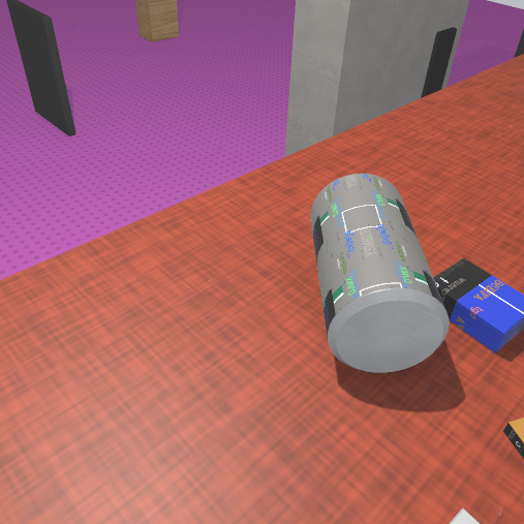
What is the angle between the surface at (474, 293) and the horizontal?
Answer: ~0 deg.
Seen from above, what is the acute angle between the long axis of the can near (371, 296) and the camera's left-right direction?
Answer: ~90 deg.
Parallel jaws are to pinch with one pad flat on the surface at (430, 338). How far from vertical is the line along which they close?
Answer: ~90 deg.
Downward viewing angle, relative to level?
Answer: ~40 deg.
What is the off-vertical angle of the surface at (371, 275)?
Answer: ~68 deg.
